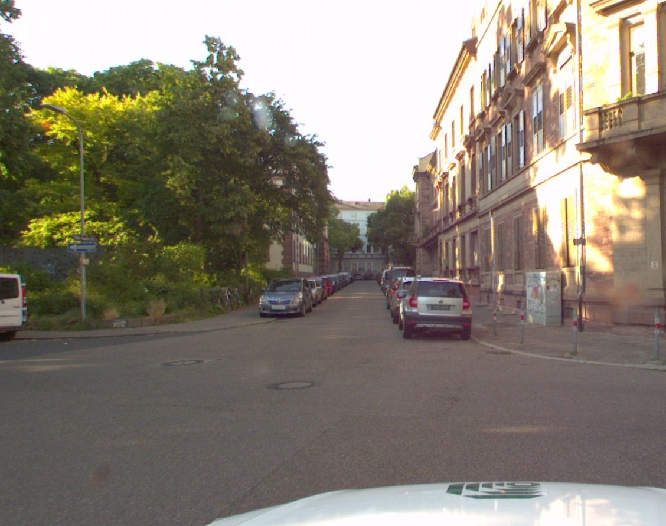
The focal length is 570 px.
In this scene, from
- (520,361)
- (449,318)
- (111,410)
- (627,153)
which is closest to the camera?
(111,410)

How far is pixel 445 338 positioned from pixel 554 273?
12.9 ft

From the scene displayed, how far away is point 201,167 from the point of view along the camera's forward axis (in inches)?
1245

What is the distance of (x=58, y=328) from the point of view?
2182cm

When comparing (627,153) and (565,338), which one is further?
(565,338)

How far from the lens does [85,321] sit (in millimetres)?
21460

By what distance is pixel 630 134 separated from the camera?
11659mm

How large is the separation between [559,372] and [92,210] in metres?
39.4

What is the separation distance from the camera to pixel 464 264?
112 ft

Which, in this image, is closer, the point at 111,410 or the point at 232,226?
the point at 111,410

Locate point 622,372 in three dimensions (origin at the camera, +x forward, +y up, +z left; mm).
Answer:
(8553, -1792, -4727)

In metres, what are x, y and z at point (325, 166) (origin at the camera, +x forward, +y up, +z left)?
(33.06, 5.31, 0.05)

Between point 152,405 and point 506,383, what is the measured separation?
452 centimetres

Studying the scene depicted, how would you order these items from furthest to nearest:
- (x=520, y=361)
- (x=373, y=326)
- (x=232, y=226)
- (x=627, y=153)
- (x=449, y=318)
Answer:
(x=232, y=226), (x=373, y=326), (x=449, y=318), (x=627, y=153), (x=520, y=361)

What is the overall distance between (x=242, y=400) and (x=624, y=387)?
16.4ft

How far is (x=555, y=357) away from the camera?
1090 cm

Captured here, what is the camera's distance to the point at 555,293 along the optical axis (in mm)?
15928

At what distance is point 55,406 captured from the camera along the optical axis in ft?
27.7

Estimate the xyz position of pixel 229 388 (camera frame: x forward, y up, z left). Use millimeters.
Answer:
(8658, -1737, 1297)

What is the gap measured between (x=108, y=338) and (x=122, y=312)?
2722mm

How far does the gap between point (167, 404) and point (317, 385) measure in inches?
73.7

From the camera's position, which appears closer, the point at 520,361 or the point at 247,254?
the point at 520,361

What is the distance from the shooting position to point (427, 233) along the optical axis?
5606 cm
